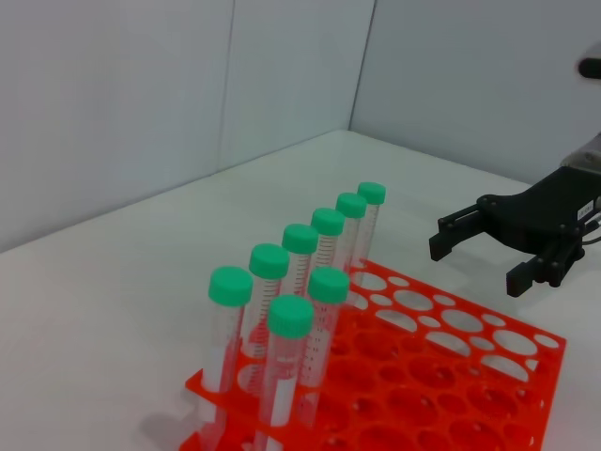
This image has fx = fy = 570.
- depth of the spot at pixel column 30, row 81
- 44.8 cm.
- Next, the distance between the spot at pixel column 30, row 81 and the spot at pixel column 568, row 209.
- The distance is about 43.9 cm.
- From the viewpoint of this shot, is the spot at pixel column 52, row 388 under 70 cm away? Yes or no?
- yes
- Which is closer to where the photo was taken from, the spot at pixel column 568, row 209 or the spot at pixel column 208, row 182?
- The spot at pixel column 568, row 209 is closer to the camera.
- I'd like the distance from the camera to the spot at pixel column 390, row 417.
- 30.0 cm.
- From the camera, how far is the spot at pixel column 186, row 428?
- Around 34.0 cm.
